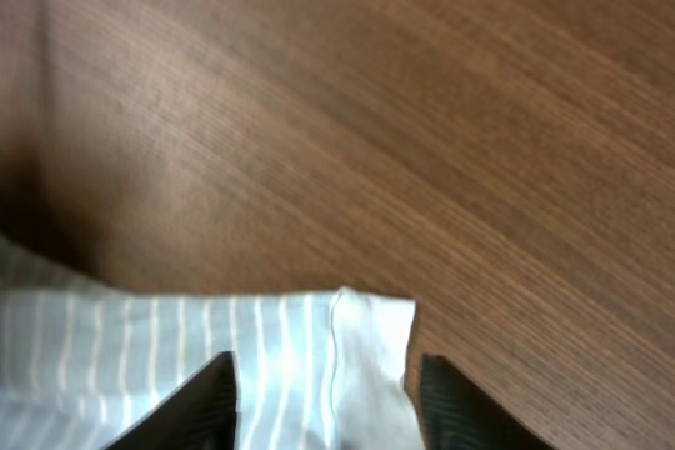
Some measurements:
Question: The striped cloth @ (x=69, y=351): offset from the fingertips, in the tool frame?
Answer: left: 0.114 meters; down: 0.048 meters; forward: 0.059 meters

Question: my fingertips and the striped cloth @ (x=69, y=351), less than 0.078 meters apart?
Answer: nope

